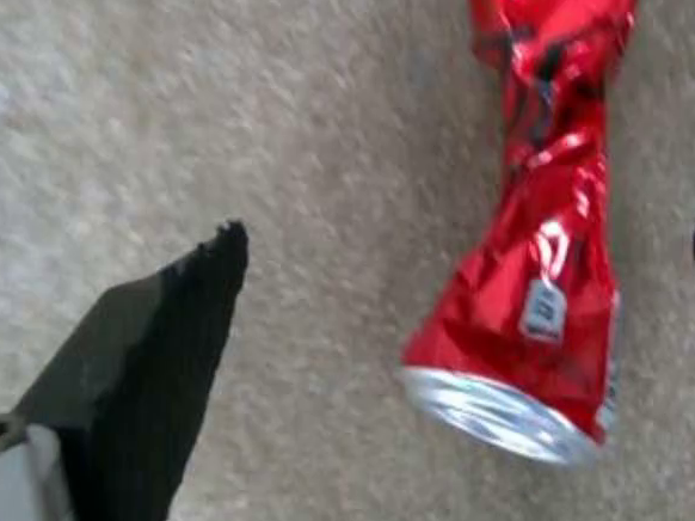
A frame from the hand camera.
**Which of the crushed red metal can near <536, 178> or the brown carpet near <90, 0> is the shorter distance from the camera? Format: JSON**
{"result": "crushed red metal can"}

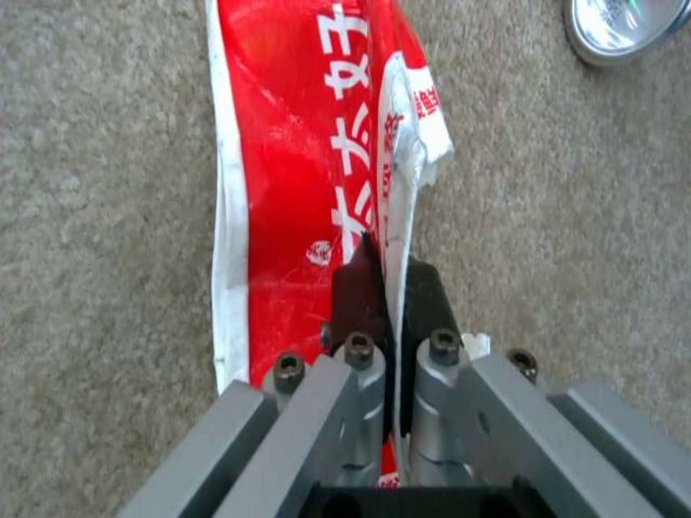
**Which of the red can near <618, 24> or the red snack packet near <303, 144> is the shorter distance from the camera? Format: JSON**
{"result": "red snack packet"}

